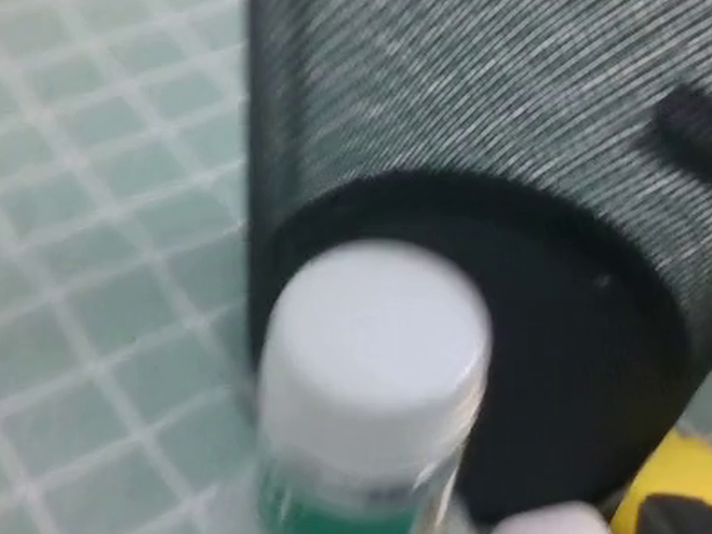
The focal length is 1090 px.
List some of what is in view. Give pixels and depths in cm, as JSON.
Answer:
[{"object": "white cap", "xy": [375, 338], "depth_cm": 19.8}]

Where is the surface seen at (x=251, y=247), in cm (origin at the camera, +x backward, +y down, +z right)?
(-40.7, -0.7, -3.9)

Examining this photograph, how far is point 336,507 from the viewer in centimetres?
20.8

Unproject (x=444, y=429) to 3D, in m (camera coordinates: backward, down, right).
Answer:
(-0.197, 0.029, 0.016)

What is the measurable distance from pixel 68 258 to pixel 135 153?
0.076m

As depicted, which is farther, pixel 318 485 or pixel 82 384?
pixel 82 384

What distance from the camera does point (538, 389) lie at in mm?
383

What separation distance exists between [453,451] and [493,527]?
7.99 inches

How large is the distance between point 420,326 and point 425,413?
0.059 feet

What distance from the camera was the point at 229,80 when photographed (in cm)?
57.7

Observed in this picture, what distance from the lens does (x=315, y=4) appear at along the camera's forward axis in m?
0.301

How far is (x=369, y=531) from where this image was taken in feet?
0.696

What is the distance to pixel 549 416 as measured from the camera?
38.9 cm

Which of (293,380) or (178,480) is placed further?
(178,480)

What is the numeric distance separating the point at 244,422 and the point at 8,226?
0.153 m

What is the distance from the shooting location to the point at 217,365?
0.444 m

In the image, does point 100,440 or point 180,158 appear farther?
point 180,158

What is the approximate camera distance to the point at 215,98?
0.566 metres
